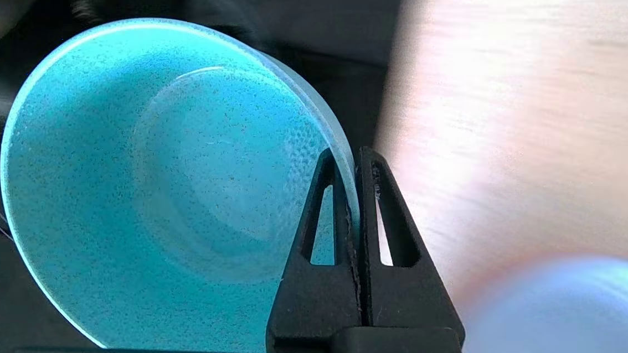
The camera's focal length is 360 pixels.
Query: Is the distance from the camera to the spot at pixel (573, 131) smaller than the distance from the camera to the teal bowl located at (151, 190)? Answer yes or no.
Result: No
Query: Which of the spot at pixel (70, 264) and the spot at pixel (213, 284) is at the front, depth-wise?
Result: spot at pixel (70, 264)
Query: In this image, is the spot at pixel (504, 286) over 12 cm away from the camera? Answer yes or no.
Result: Yes
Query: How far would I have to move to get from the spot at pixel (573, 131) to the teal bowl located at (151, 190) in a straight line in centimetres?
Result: 24.2
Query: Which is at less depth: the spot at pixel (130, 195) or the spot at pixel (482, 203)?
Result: spot at pixel (130, 195)
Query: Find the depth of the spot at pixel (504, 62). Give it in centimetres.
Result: 21.1
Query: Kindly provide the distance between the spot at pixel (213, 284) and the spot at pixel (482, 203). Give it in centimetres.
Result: 15.8
